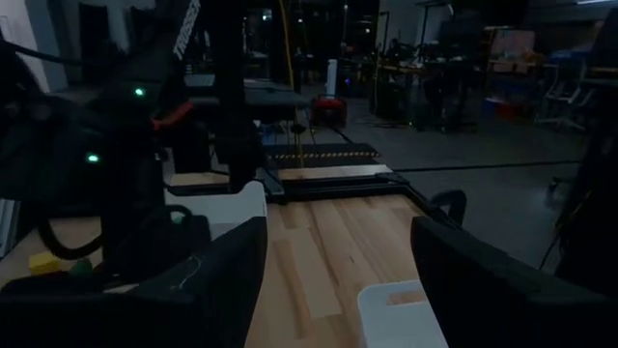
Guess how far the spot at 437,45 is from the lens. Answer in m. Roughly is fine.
Close to 4.38 metres.
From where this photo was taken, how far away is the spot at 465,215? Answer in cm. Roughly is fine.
It's 233 centimetres away.
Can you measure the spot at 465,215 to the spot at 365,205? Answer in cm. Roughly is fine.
That's roughly 197 centimetres.
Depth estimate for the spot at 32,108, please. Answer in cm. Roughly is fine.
It's 22 centimetres away.
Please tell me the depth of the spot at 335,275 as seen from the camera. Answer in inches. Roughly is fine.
18 inches or so.
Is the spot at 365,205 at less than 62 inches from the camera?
yes
